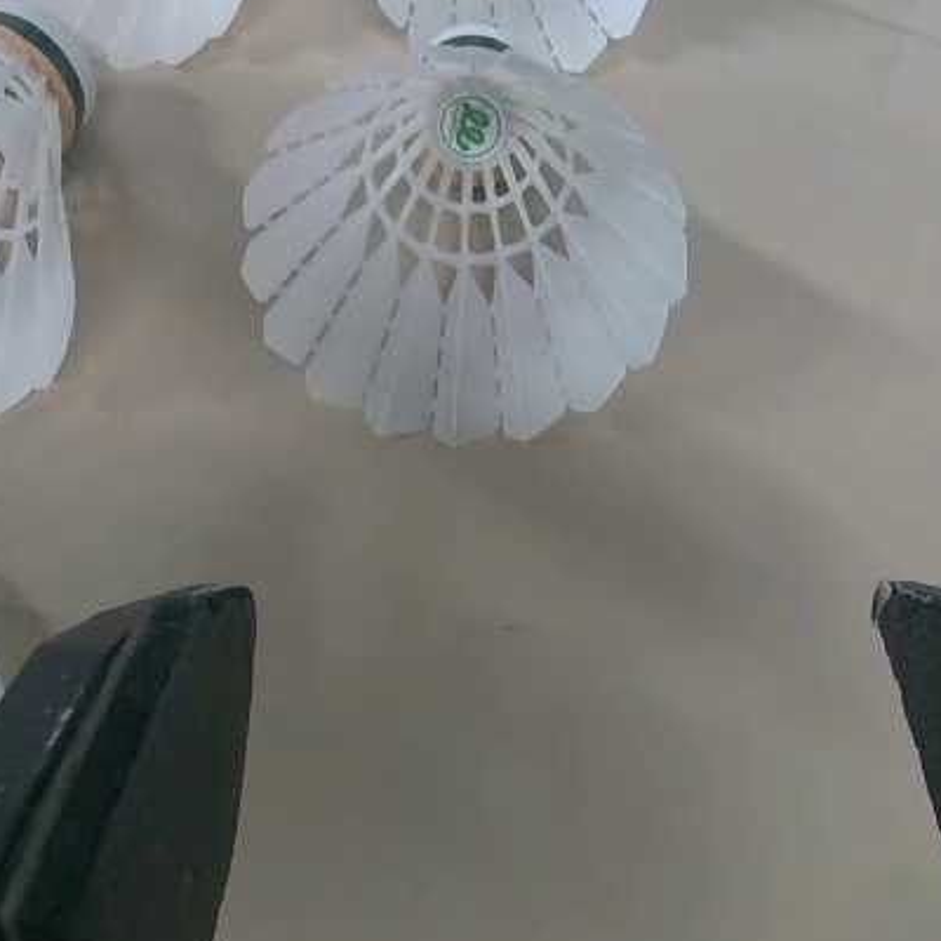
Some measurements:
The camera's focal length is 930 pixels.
- need width of the white shuttlecock at (466, 252)
Give it in m. Leave out the unit.
= 0.079
